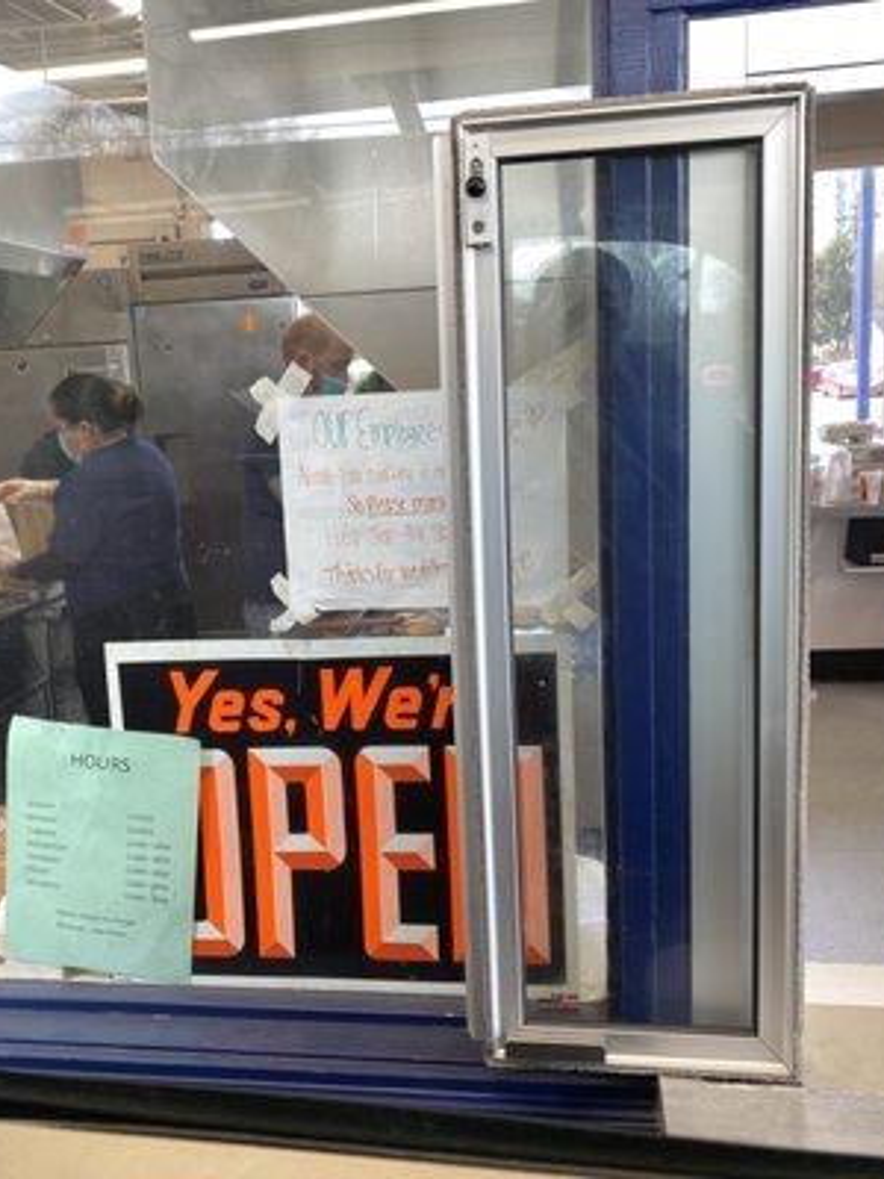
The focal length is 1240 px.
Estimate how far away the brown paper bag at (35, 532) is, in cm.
145.2
